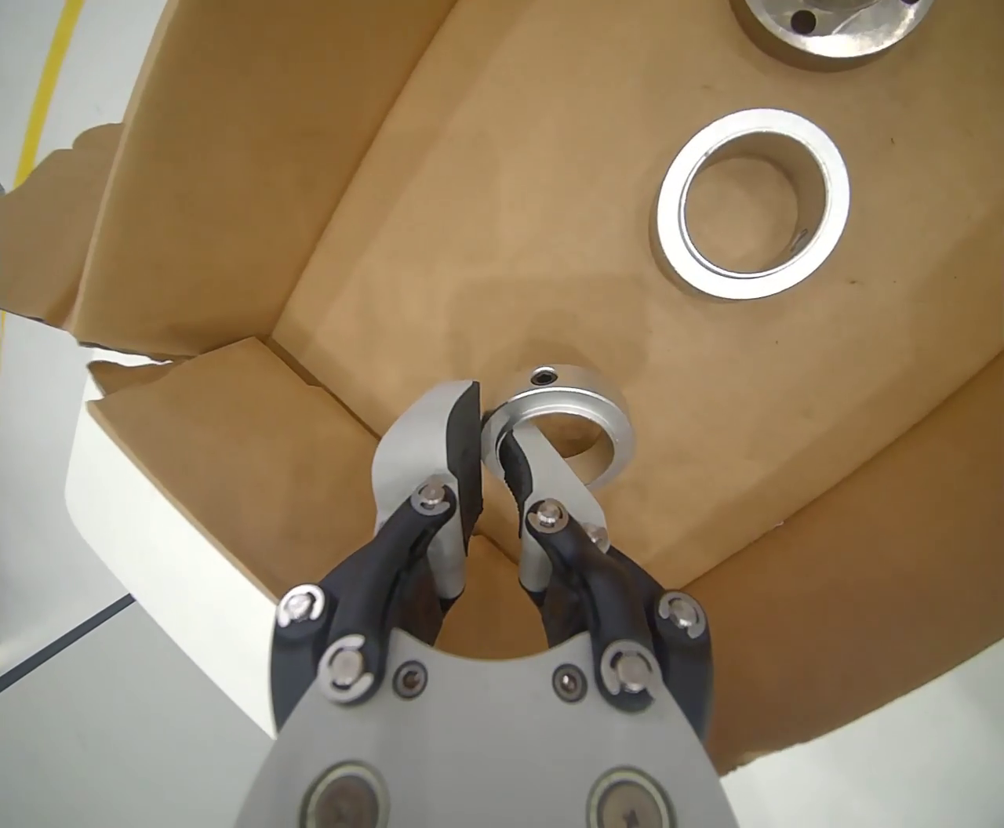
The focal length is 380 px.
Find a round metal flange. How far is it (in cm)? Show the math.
Position in the image: (779, 136)
Edges: (722, 298), (785, 110)
Apparent size = sqrt((785 - 722)**2 + (298 - 110)**2) = 198 px
Physical size ~ 4.9 cm
Distance = focal length * physical size / apparent size = 380 * 4.9 / 198 = 9.4 cm
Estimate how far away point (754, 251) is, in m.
0.108
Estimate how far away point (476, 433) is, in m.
0.113
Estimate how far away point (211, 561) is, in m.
0.225
